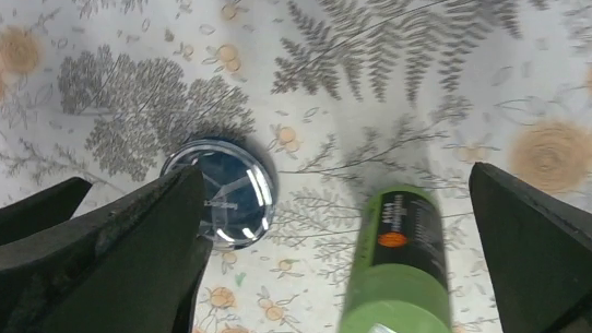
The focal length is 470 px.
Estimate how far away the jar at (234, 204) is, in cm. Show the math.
Real size ~ 7.6 cm
Edge pixels: (193, 140), (258, 240)
Size in pixels = sqrt((258 - 193)**2 + (240 - 140)**2) = 119 px
Depth = focal length * real size / size in pixels = 470 * 7.6 / 119 = 30.0 cm
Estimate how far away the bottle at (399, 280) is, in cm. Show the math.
Real size ~ 4.3 cm
Edge pixels: (348, 280), (447, 280)
Size in pixels = 447 - 348 = 99 px
Depth = focal length * real size / size in pixels = 470 * 4.3 / 99 = 20.4 cm
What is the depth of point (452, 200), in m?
0.28
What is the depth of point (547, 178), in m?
0.27
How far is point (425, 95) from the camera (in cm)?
26.8
